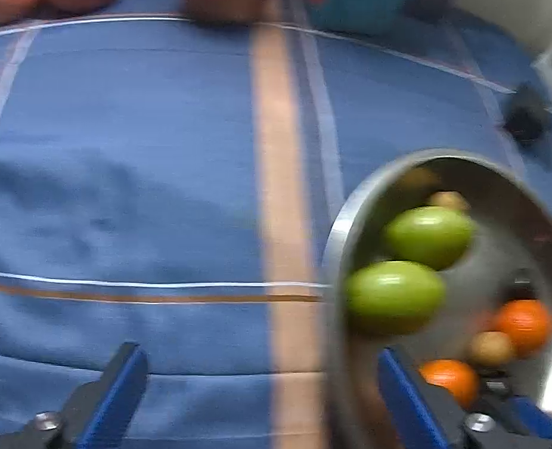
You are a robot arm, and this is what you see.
distance from camera to the surface at (246, 273) in metres? Number only.

0.193

Find the depth of the surface at (22, 287). (in metres) Number only.

0.162

how far between the surface at (163, 114) and the surface at (328, 330)
(in metres) Number only.

0.166

How much greater is the camera distance to the surface at (389, 247) than to the surface at (328, 330) in metres? Number only.

0.051

From where this photo was taken, how far away is the surface at (163, 114) in metres? Number only.

0.222

Check whether the distance from the camera to the surface at (543, 282) is below 0.1 m.

nope

